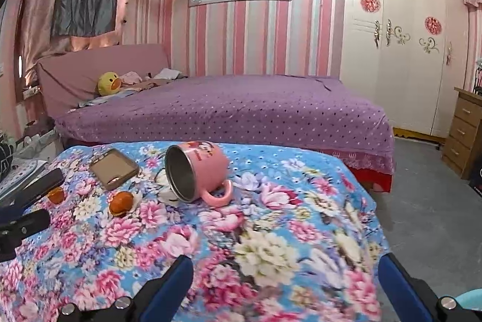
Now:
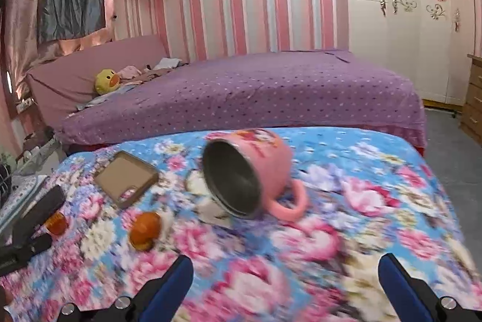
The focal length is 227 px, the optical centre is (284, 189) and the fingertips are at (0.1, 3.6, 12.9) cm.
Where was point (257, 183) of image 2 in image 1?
[194, 178]
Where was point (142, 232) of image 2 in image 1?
[118, 203]
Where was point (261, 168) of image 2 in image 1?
[197, 168]
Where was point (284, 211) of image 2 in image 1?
[212, 199]
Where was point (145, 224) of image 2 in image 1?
[121, 198]
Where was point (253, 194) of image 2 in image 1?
[192, 186]
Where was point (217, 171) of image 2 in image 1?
[173, 168]
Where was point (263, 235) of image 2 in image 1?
[196, 213]
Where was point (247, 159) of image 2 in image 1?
[189, 161]
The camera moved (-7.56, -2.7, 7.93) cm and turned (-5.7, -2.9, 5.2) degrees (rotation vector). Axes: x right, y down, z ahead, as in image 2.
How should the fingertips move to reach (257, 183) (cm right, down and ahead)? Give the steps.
In image 1: (194, 178)
Lens distortion: too large to triangulate
Estimated depth: about 17.9 cm
Right of the camera = (x - centre x) * depth / focal length = (257 - 284) * 17.9 / 227 = -2.1 cm
Down from the camera = (y - centre y) * depth / focal length = (183 - 189) * 17.9 / 227 = -0.5 cm
From the fingertips = (right, down, depth) - fingertips = (-2.1, -0.5, 17.9) - (0.1, 3.6, 12.9) = (-2.2, -4.1, 5.0) cm
If I closed now, would that point be between the fingertips? no
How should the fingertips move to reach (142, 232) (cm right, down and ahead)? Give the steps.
In image 1: (118, 203)
Lens distortion: noticeable, but triangulation still works here
Corrected for the turn = (118, 203) rotated by (5.7, 2.9, -5.2) degrees = (137, 194)
Disparity in y = 194 - 232 = -38 px
Pixels from centre = 194 - 189 = 5 px
Depth = (focal length * move down - pixels from centre * move ahead) / disparity = (227 * (-2.7) - 5 * 7.93) / (-38) = (-612.9 - 39.65) / (-38) = -652.55 / (-38) = 17.2 cm
Right of the camera: about -12.7 cm
Down from the camera: about 3.9 cm
From the fingertips = (right, down, depth) - fingertips = (-12.7, 3.9, 17.2) - (0.1, 3.6, 12.9) = (-12.8, 0.3, 4.3) cm
If I closed now, would that point be between the fingertips? no
